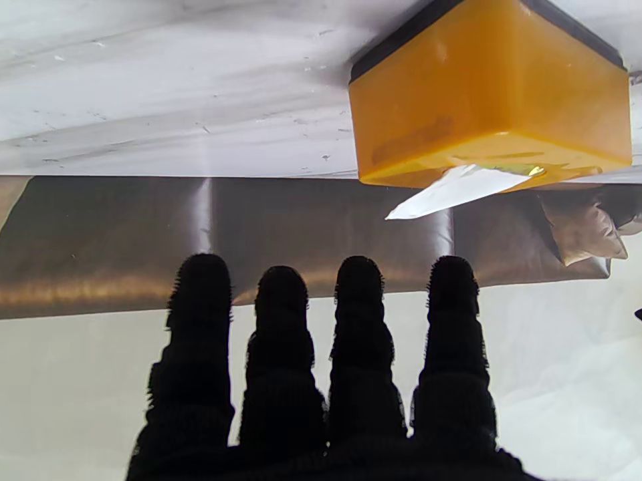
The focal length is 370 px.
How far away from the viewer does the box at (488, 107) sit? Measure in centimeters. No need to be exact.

~15 centimeters.

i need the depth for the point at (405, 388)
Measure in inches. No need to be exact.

~22 inches.

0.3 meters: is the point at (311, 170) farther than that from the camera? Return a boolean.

True

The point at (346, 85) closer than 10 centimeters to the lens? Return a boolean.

False

